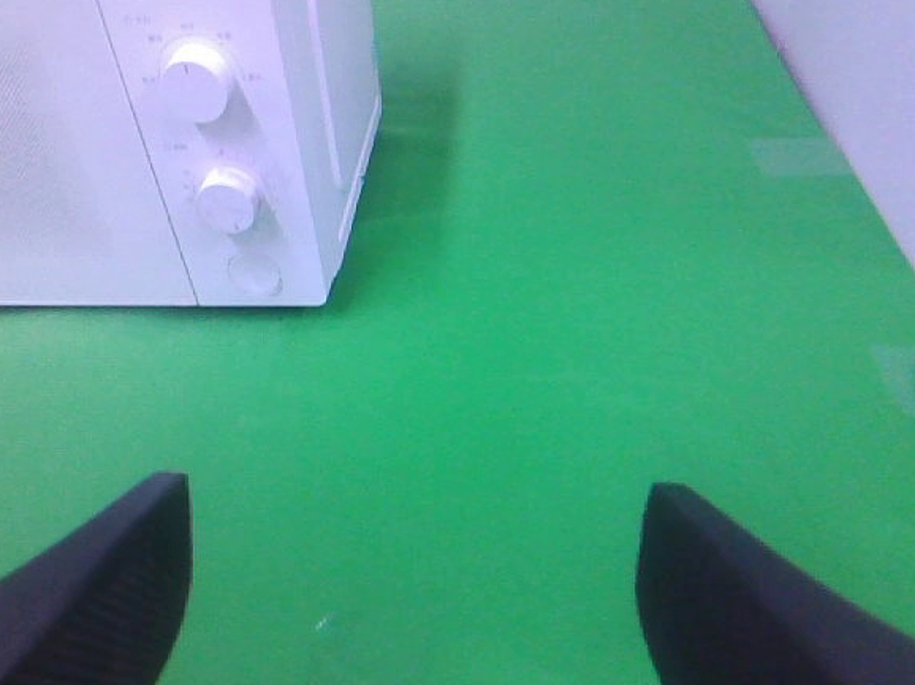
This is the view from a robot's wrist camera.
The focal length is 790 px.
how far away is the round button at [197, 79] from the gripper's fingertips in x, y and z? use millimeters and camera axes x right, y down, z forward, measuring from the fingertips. -118, -162, 298
